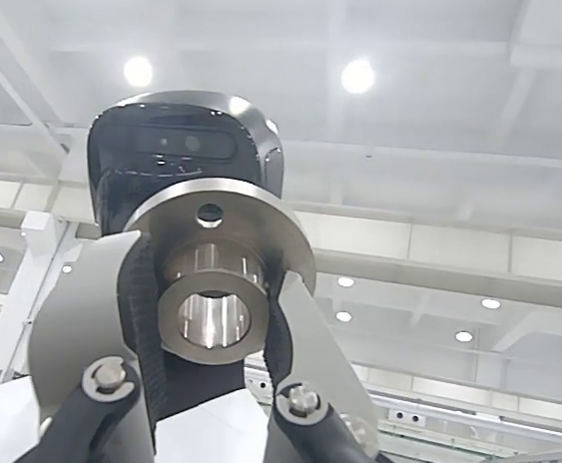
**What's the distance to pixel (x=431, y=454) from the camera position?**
I'd say 7.484 metres.

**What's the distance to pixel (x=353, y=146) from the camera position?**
I'd say 5.078 metres.

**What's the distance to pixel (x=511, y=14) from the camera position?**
I'd say 3.910 metres.

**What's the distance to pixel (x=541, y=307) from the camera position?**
I'd say 6.406 metres.

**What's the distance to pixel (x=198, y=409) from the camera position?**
I'd say 0.355 metres.

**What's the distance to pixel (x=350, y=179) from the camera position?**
I'd say 5.519 metres.

